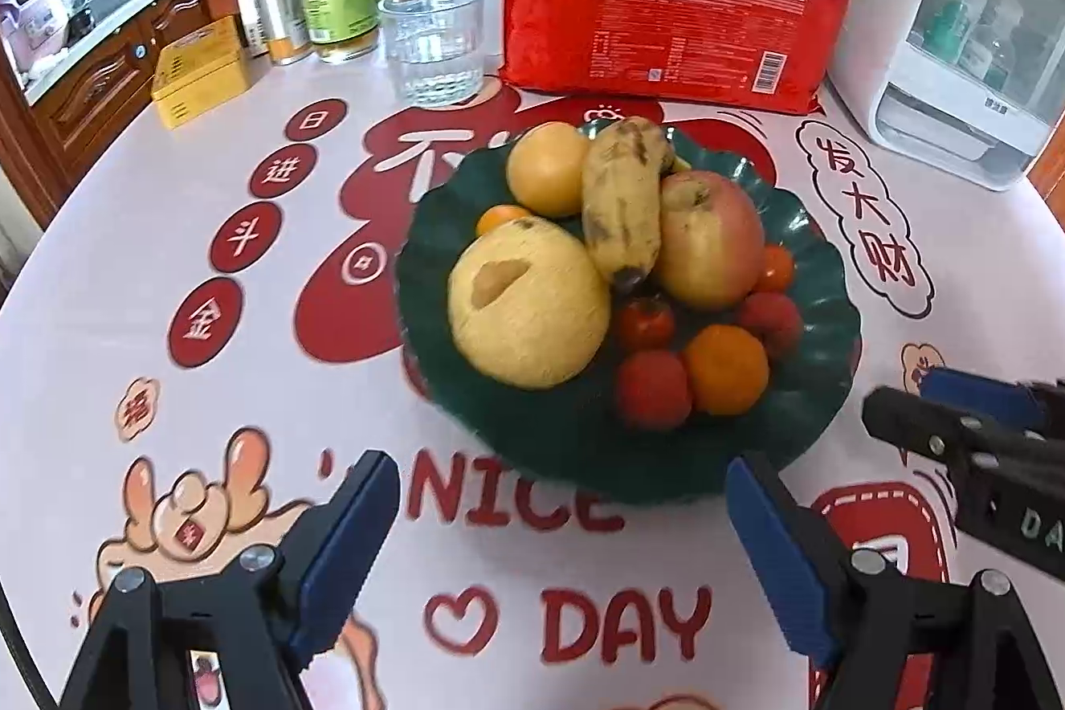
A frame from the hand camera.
Prompt: Should the camera pan left to bring the yellow-orange round fruit located at (713,235) to the centre of the shot?
Response: No.

Prompt: If this image were a map with north pointing down, which of the banana or the red tomato located at (646,323) would lie further north?
Response: The red tomato.

Prompt: Of left or right, which half of the picture lacks the yellow-orange round fruit located at (713,235)?
Response: Left.

